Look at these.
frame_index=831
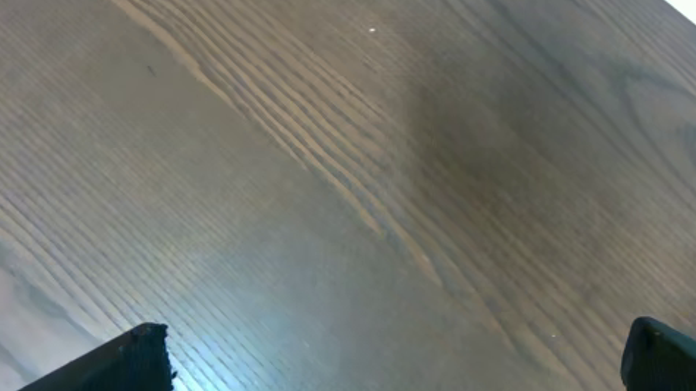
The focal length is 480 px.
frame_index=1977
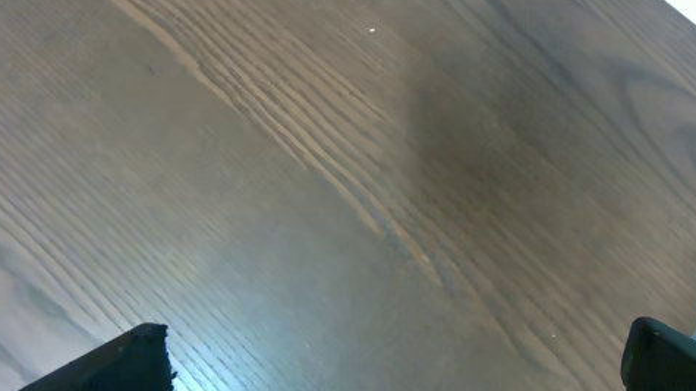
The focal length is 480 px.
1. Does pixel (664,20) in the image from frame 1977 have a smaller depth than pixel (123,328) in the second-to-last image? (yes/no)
No.
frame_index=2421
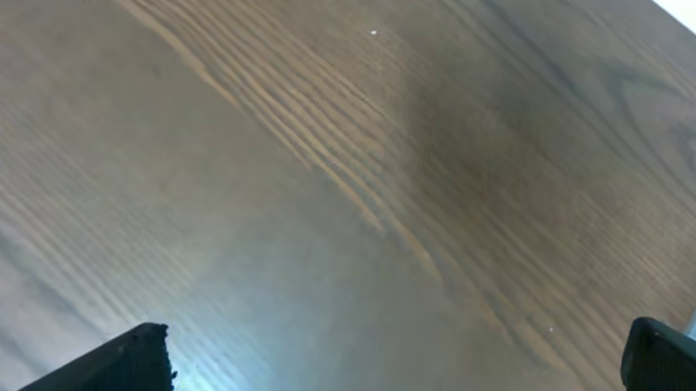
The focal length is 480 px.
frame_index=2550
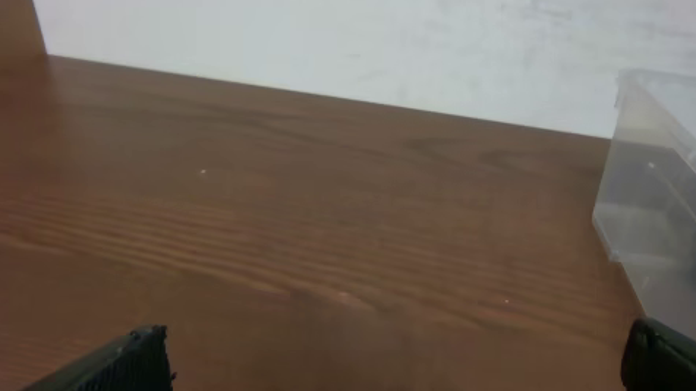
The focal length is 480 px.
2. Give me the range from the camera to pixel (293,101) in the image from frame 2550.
603 millimeters.
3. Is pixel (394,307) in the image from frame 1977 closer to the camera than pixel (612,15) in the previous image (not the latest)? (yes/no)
Yes.
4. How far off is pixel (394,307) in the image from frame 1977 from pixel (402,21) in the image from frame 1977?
244 millimeters.
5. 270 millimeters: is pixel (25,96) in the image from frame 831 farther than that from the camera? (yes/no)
Yes.
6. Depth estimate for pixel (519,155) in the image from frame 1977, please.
392 millimeters.
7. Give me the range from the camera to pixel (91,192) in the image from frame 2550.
415 millimeters.
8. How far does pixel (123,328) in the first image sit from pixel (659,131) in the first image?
466 millimeters.
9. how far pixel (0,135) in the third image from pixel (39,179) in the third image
47 millimeters.
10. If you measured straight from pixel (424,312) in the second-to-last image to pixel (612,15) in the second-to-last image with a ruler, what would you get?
338 millimeters.
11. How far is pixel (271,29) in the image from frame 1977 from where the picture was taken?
404 millimeters.
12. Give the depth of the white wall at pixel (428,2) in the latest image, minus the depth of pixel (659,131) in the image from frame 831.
140 millimeters.
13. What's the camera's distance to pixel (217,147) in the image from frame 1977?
382 millimeters.
